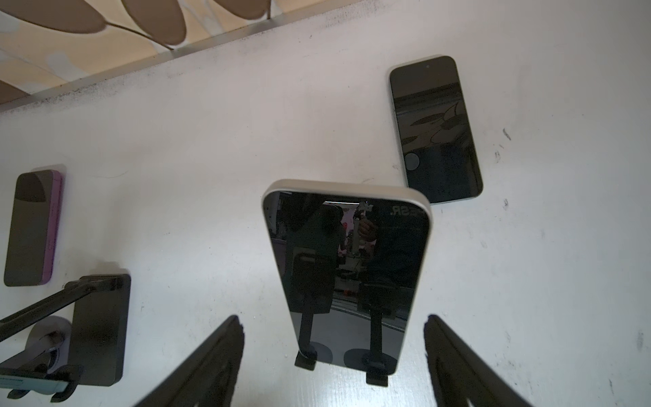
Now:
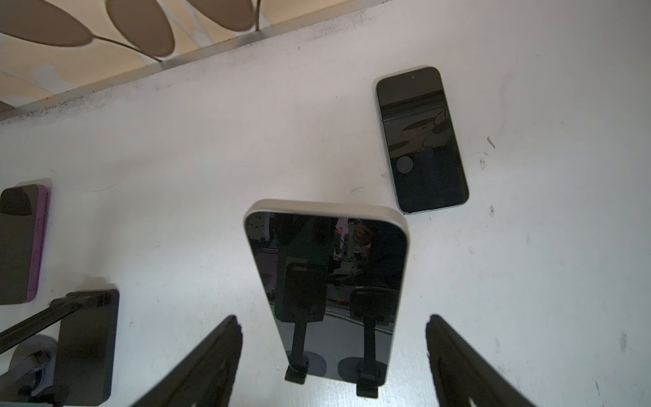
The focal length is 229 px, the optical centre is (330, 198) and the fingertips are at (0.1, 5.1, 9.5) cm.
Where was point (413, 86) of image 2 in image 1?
[426, 78]
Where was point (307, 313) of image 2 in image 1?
[314, 303]
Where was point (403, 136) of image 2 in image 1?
[412, 131]
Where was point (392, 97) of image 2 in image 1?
[404, 89]
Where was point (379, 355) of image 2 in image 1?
[385, 348]
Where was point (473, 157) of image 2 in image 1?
[488, 150]
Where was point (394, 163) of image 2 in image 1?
[405, 156]
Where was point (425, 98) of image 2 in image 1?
[437, 90]
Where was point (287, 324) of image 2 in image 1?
[294, 313]
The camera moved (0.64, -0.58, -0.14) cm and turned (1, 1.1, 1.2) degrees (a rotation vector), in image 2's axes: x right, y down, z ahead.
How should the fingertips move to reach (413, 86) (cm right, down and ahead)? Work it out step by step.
Same point in image 1: (426, 78)
Lens distortion: small
Without the rotation = (426, 78) rotated by (-1, -1.1, -1.2) degrees = (418, 82)
Shift in x = 418 - 413 = 5 px, too small to triangulate
Depth by eye: about 26.3 cm
Right of the camera: about 9.5 cm
Down from the camera: about -12.0 cm
From the fingertips = (right, down, depth) - fingertips = (9.5, -12.0, 26.3) - (0.1, 5.1, 9.5) = (9.4, -17.1, 16.8) cm
Is that point where the fingertips would close? no
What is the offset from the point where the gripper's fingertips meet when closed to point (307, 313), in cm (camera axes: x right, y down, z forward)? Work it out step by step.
Same point in image 1: (314, 303)
Lens distortion: small
Without the rotation = (314, 303) rotated by (-1, -1.1, -1.2) degrees = (312, 308)
Shift in x = 312 - 307 = 5 px, too small to triangulate
Depth by eye: about 12.9 cm
Right of the camera: about -1.3 cm
Down from the camera: about 6.0 cm
From the fingertips = (right, down, depth) - fingertips = (-1.3, 6.0, 12.9) - (0.1, 5.1, 9.5) = (-1.4, 0.9, 3.4) cm
Is that point where the fingertips would close? no
